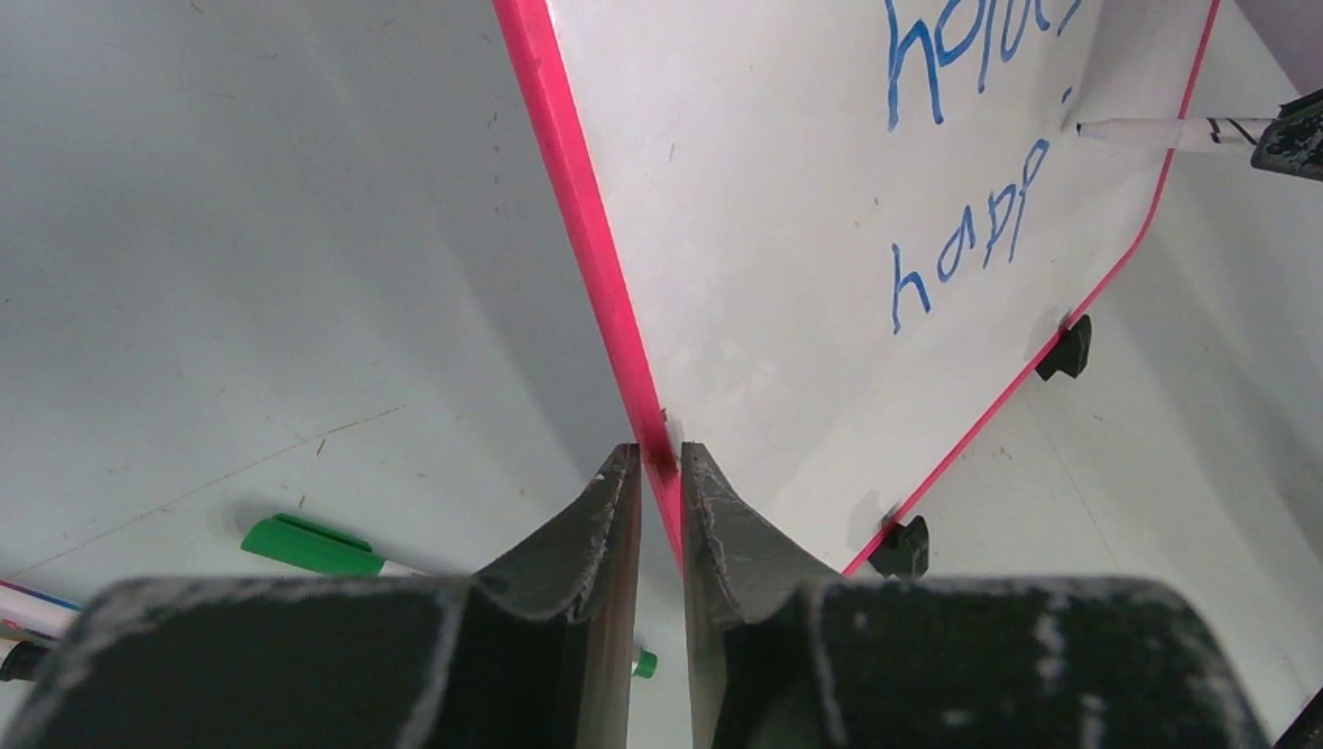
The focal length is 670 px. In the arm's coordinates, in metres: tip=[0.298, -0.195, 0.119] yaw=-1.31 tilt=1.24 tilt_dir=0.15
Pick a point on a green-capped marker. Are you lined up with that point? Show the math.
Green-capped marker: pixel (320, 546)
Spot straight below the gripper: (563, 531)
Gap right in the image ≈ -0.088 m
Gap up in the image ≈ -0.009 m
Image right, in the arm's axes = (cos(yaw), sin(yaw)) = (cos(-1.31), sin(-1.31)) = (0.258, -0.966)
Image up, in the arm's axes = (-sin(yaw), cos(yaw)) = (0.966, 0.258)
Move = gap right × image right + gap up × image up = -0.088 × (0.258, -0.966) + (-0.009) × (0.966, 0.258) = (-0.031, 0.083) m
Goal = tip + move = (0.298, -0.195) + (-0.031, 0.083) = (0.267, -0.112) m
Length of the move = √((-0.031)² + 0.083²) = 0.089 m
Lined up (within 0.02 m)? 0.089 ≥ 0.02, so no
